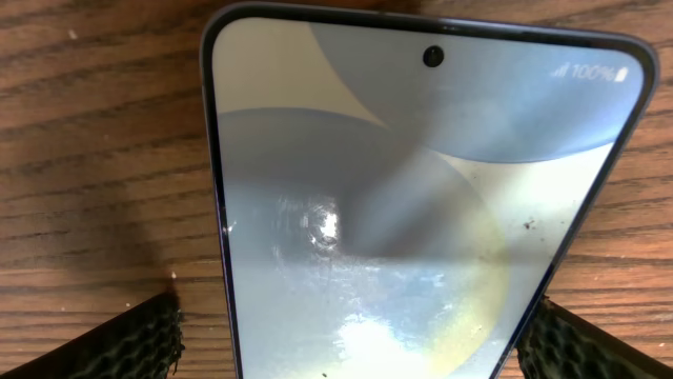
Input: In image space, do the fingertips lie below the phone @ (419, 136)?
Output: yes
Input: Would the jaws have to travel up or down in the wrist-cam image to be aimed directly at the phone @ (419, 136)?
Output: up
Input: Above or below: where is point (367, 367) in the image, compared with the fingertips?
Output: below
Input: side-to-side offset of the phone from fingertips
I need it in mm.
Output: right by 16 millimetres
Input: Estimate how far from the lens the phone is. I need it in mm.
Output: 63 millimetres
